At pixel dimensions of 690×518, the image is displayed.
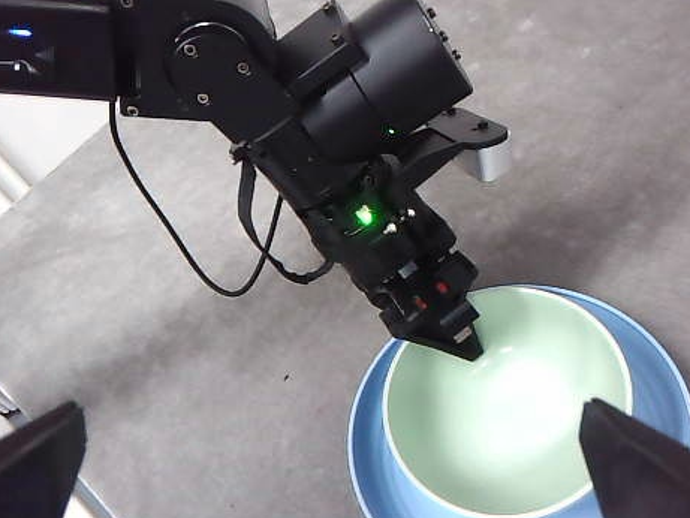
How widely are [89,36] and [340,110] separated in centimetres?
11.0

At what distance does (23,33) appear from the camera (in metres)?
0.268

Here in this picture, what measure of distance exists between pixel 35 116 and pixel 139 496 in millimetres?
1128

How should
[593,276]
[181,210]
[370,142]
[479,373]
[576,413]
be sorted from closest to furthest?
[370,142], [576,413], [479,373], [593,276], [181,210]

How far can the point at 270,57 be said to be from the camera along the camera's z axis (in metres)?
0.296

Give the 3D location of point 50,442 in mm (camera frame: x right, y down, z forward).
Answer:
(-48, 30, 108)

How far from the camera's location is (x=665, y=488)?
0.314ft

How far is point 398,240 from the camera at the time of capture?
354mm

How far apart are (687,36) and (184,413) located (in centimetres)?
52.4

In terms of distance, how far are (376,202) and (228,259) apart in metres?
0.290

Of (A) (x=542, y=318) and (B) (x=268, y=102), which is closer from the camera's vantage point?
(B) (x=268, y=102)

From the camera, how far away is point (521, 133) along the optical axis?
58.3 cm

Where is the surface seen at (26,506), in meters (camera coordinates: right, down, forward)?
(-0.048, 0.038, 0.102)

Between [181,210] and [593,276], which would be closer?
[593,276]

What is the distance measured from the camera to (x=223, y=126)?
0.311 meters

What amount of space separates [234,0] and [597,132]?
37.1 centimetres

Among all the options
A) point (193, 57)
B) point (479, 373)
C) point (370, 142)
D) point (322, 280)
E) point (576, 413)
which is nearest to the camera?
point (193, 57)

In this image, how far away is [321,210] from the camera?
0.346m

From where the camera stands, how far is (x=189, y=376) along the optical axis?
53.6 centimetres

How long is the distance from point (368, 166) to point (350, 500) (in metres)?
0.219

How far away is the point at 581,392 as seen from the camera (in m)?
0.400

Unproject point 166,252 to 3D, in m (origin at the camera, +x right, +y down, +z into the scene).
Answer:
(-0.170, -0.006, 0.642)

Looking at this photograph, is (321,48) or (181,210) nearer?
(321,48)
